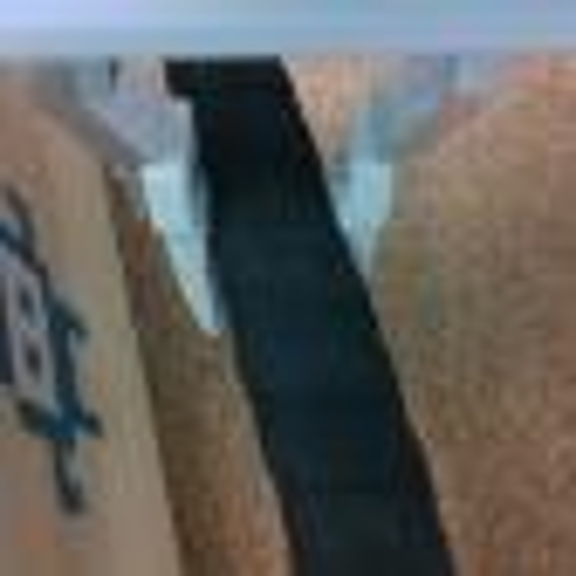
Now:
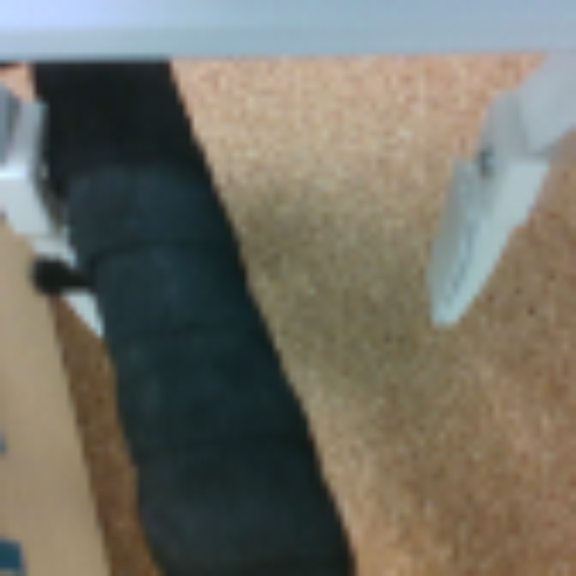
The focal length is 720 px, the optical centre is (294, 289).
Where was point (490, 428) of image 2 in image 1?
out of view
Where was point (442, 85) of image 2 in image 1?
out of view
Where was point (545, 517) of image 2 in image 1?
out of view
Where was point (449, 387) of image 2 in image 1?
out of view
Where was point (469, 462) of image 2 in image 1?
out of view
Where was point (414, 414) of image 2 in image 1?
out of view
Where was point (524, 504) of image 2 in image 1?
out of view
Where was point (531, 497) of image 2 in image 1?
out of view
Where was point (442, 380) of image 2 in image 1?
out of view
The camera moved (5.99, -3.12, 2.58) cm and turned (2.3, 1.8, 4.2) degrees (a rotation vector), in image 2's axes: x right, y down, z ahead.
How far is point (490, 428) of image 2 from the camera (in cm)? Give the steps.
Match in image 1: out of view, so can't triangulate
Depth by eye ≈ 25.3 cm
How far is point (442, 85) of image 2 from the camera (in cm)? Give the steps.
Match in image 1: out of view, so can't triangulate
Depth by eye ≈ 30.6 cm
